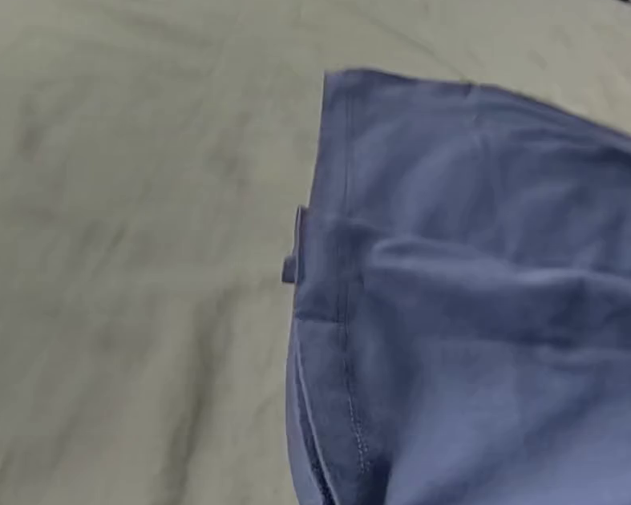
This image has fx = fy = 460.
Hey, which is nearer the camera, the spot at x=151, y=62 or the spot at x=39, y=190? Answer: The spot at x=39, y=190
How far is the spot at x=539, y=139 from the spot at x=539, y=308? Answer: About 144 mm
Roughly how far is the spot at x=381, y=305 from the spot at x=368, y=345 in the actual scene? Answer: About 19 mm
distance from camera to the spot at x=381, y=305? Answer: About 171 mm
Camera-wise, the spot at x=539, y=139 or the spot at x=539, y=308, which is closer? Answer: The spot at x=539, y=308
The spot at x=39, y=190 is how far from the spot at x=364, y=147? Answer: About 184 mm
